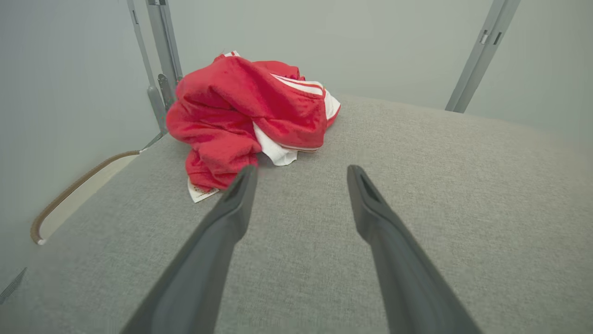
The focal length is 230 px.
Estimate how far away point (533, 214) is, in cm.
22.7
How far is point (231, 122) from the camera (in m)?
0.254
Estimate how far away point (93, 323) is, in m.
0.148
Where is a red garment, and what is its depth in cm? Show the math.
Pixel: (245, 112)
Edges: (225, 54), (267, 156)
Size in the image = √((267 - 225)² + (156 - 54)²) = 110 px
Real size ≈ 12.2 cm
Depth = focal length × real size / size in the image = 230 × 12.2 / 110 = 25.5 cm
